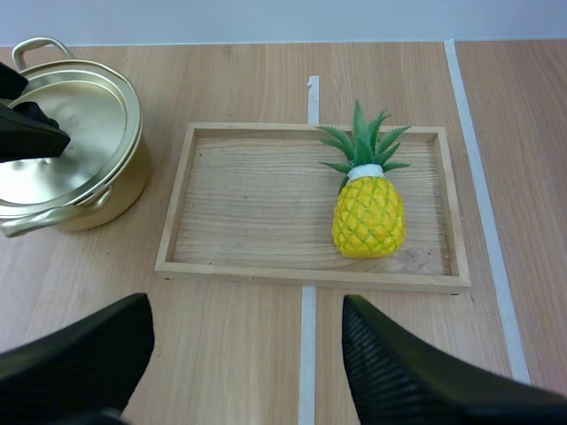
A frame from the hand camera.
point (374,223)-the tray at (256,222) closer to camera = Point (374,223)
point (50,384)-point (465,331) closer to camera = Point (50,384)
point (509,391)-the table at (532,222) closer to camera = Point (509,391)
